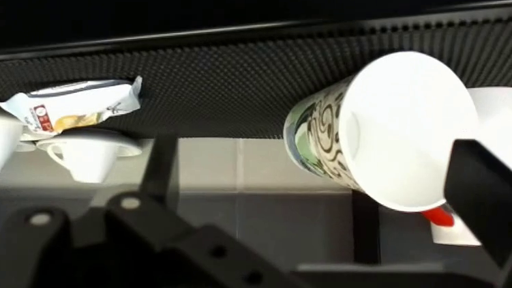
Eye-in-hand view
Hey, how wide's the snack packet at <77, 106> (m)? 0.034 metres
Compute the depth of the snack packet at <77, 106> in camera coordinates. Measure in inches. 13.9 inches
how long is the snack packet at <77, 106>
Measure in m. 0.087 metres
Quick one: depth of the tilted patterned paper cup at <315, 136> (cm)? 30.7 centimetres
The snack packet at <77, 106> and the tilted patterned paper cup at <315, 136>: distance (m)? 0.166 metres
